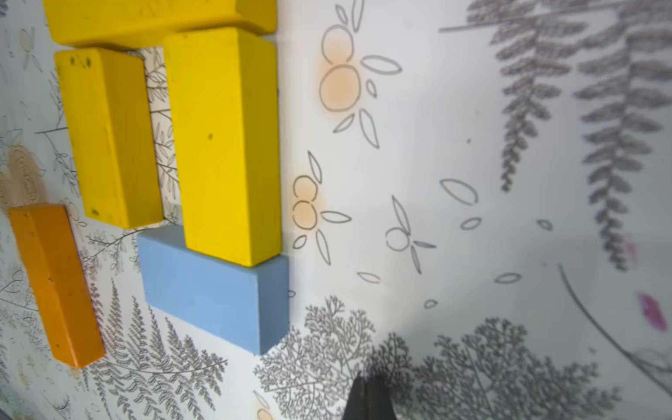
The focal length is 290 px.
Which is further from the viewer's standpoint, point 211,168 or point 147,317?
point 147,317

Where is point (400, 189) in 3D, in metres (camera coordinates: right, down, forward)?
(0.018, -0.005, 0.079)

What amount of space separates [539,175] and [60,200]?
0.23 m

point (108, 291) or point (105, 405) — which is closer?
point (108, 291)

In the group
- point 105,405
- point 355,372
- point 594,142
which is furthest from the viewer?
point 105,405

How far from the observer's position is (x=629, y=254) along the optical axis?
56 millimetres

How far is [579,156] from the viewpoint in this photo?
0.192 feet

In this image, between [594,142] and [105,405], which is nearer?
[594,142]

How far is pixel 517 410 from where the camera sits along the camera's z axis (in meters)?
0.07

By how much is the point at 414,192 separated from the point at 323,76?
40 mm

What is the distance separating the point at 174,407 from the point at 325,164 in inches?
6.31

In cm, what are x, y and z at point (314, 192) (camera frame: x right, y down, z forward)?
(-0.6, -0.5, 9.3)

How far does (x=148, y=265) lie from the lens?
0.12 meters

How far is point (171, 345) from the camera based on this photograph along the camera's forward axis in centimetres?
15.3

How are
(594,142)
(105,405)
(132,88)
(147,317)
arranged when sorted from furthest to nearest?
(105,405) > (147,317) > (132,88) > (594,142)

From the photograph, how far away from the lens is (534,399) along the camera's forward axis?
2.79 inches

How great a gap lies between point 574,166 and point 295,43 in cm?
7.7

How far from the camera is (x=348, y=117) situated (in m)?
0.08

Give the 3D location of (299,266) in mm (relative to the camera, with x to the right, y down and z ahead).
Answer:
(-12, 18, 102)

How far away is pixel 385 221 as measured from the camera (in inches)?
3.28

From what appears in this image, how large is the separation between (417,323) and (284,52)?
0.08 meters

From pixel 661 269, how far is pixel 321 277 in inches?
3.34

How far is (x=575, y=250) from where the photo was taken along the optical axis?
0.06m
